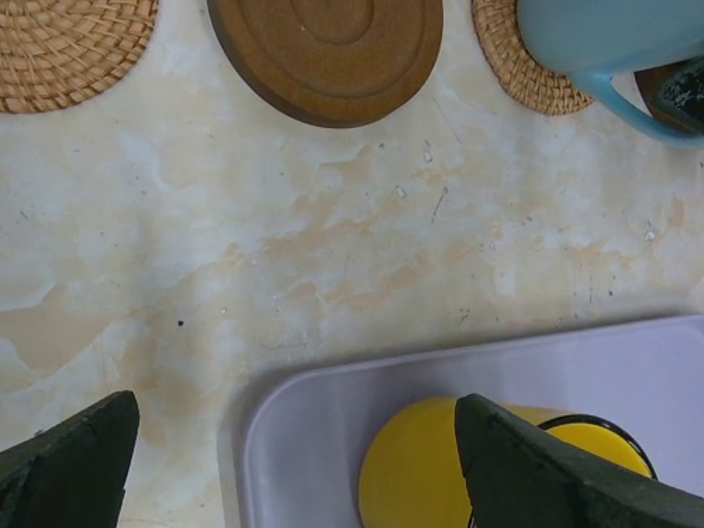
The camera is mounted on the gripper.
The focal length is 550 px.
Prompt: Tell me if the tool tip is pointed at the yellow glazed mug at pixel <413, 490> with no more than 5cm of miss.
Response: Nope

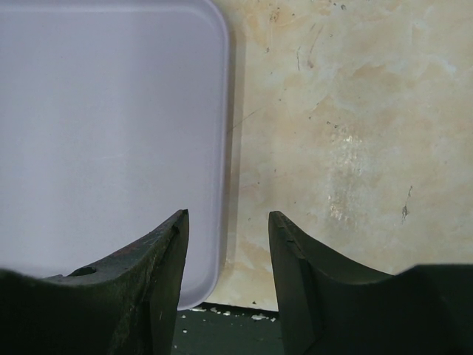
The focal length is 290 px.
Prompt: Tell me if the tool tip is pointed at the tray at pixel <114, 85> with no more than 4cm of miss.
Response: Nope

